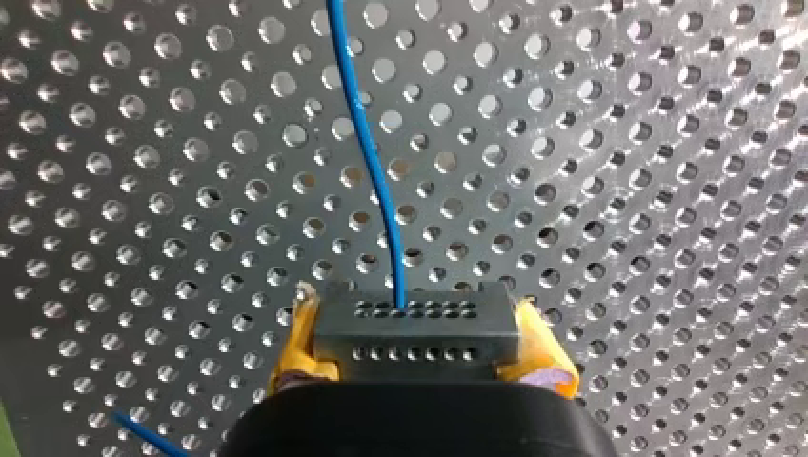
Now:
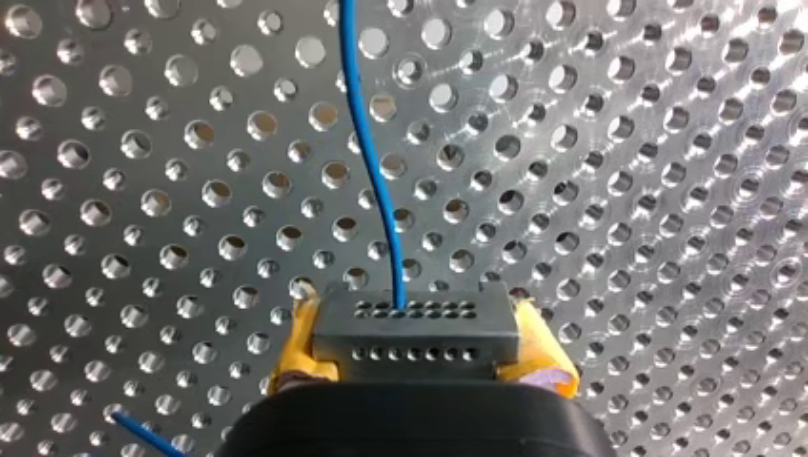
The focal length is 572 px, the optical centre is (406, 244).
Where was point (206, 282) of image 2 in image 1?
hidden
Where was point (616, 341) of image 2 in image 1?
[638, 357]
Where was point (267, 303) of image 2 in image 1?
hidden
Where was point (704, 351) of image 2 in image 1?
[716, 368]
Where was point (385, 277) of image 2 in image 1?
hidden
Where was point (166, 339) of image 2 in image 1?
hidden
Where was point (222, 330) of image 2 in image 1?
hidden
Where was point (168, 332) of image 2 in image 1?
hidden
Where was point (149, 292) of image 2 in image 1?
hidden
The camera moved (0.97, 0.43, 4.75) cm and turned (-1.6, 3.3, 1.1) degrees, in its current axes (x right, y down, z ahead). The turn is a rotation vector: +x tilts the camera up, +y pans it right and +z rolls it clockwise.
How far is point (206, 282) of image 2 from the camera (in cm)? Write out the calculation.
In image 1: hidden, so can't triangulate
Depth: about 20.6 cm
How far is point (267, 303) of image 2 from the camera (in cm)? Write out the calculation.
In image 1: hidden, so can't triangulate
Depth: about 21.1 cm
